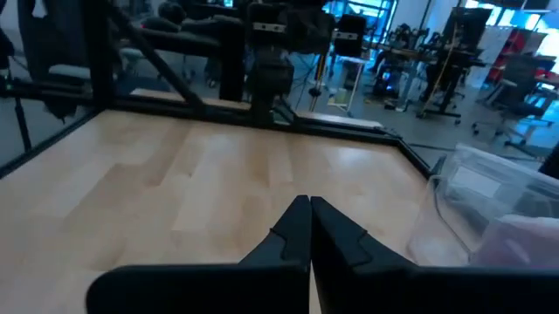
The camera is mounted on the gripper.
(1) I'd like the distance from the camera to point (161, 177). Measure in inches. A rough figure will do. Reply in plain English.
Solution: I'd estimate 18 inches.
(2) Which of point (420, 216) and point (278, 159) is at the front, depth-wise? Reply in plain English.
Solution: That would be point (420, 216).
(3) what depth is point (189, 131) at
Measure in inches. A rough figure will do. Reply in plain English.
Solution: It's 25 inches away.
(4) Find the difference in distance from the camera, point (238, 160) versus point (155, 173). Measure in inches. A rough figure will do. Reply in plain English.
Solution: 3 inches more distance.
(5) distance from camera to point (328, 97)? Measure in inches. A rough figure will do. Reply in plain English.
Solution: Looks like 166 inches.
